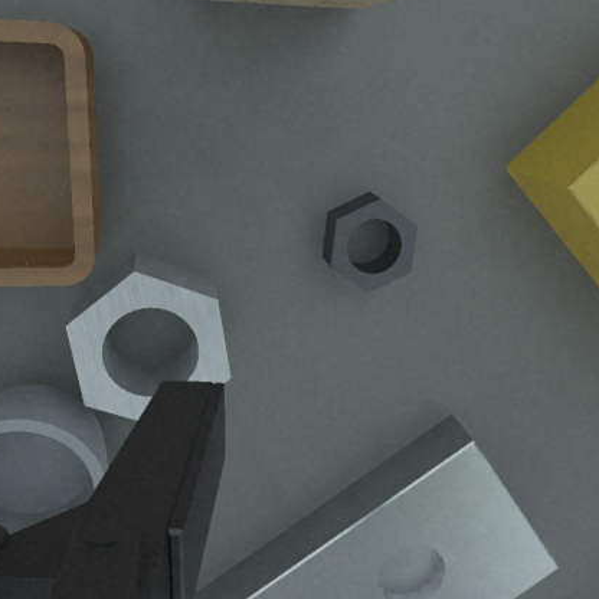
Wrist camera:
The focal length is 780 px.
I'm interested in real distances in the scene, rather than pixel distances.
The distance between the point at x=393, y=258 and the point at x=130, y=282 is 0.061 m.
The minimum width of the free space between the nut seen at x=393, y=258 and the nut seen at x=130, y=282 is 0.027 m.
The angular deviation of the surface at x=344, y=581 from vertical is 90 deg.
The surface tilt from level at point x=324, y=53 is 0 deg.
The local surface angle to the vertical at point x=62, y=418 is 2 deg.
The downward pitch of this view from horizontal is 70 deg.
